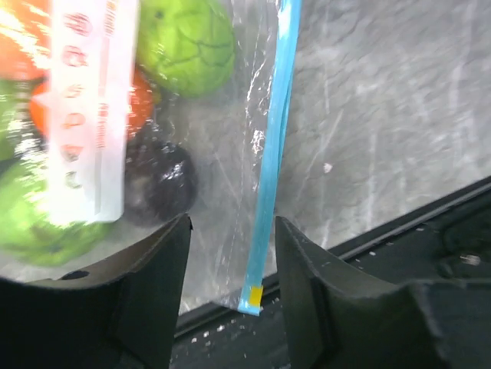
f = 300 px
1. Centring the bag at pixel (x=96, y=84) horizontally in the frame: does it need to travel right or left?
[A] right
[B] left
A
2. Determine which of the green round fruit at pixel (x=186, y=38) and the teal-blue zip strip at pixel (x=288, y=15) is farther from the gripper's fingertips and name it.
[A] the teal-blue zip strip
[B] the green round fruit
A
3. Image-space vertical direction needed to move the teal-blue zip strip at pixel (x=288, y=15) onto the bag at pixel (x=96, y=84): up or down?
[A] up
[B] down
B
